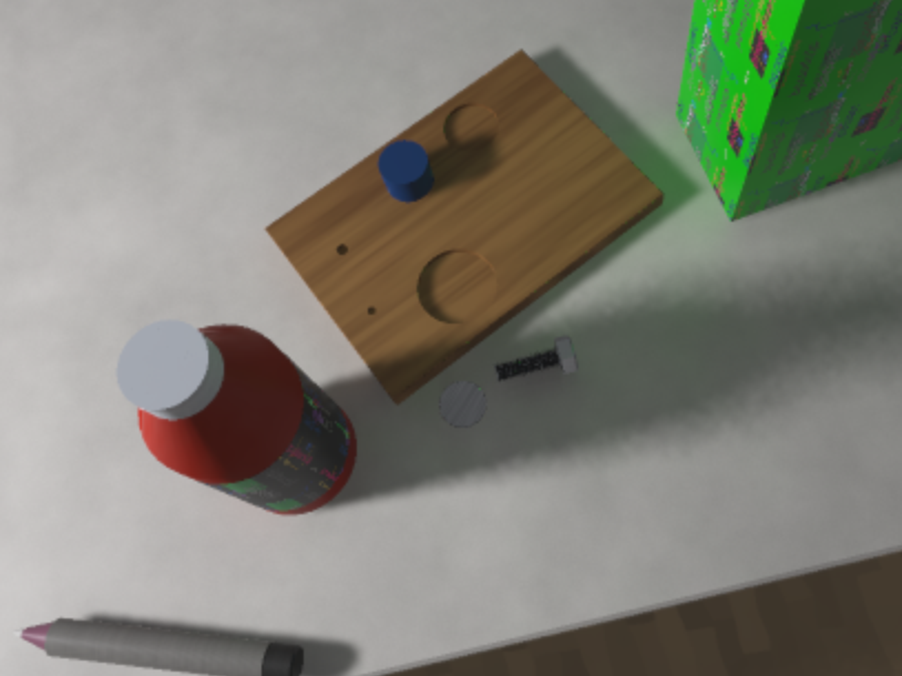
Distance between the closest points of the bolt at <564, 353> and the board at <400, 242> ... 1.5 cm
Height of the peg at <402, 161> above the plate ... 1.9 cm
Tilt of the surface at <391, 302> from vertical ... 90°
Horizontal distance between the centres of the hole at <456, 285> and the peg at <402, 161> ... 6.3 cm
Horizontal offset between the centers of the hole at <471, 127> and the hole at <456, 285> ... 8.8 cm
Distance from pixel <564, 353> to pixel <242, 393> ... 15.4 cm
